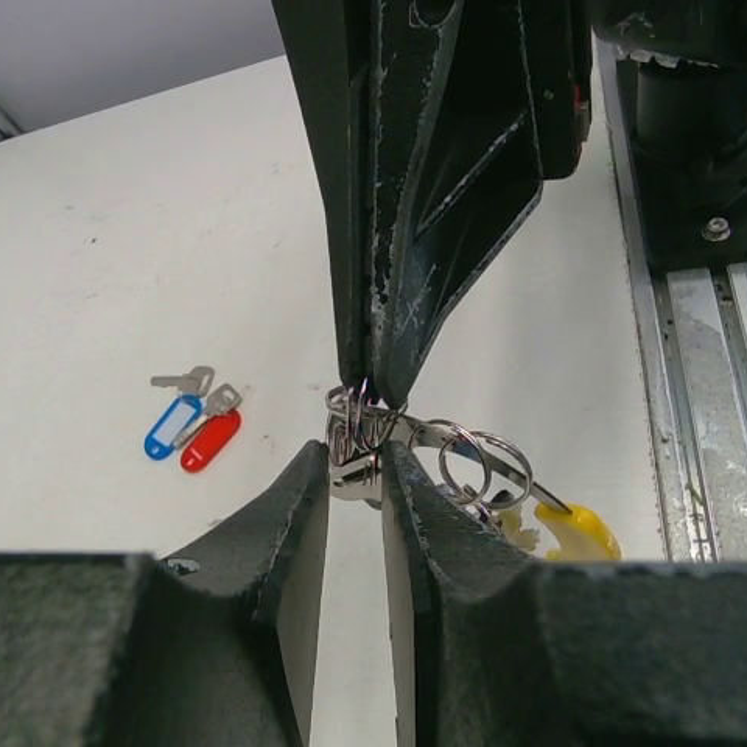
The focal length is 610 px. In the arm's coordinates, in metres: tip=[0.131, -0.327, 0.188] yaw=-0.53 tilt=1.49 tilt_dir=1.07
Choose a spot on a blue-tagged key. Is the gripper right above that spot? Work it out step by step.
Blue-tagged key: pixel (181, 413)
Where the gripper would land: (357, 453)
Error right in the picture ≈ -0.184 m
Error up in the picture ≈ 0.142 m
Picture right, in the arm's axes = (cos(yaw), sin(yaw)) = (cos(-0.53), sin(-0.53)) = (0.863, -0.506)
Picture up, in the arm's axes = (-sin(yaw), cos(yaw)) = (0.506, 0.863)
Move = error right * picture right + error up * picture up = -0.184 * (0.863, -0.506) + 0.142 * (0.506, 0.863) = (-0.087, 0.216) m
Goal = tip + move = (0.131, -0.327) + (-0.087, 0.216) = (0.044, -0.111) m
Length of the move = sqrt((-0.087)^2 + 0.216^2) = 0.233 m
Lined up (within 0.02 m)? 0.233 >= 0.02, so no
